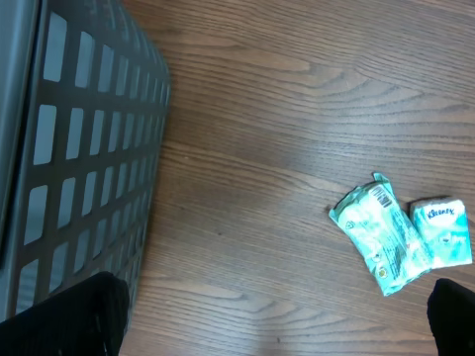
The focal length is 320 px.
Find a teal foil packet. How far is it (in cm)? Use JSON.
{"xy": [367, 214], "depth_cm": 35.7}
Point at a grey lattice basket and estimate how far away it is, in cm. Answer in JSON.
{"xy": [94, 109], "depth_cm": 17.3}
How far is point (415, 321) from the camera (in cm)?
40.0
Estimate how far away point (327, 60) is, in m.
0.36
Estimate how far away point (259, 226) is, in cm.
38.5
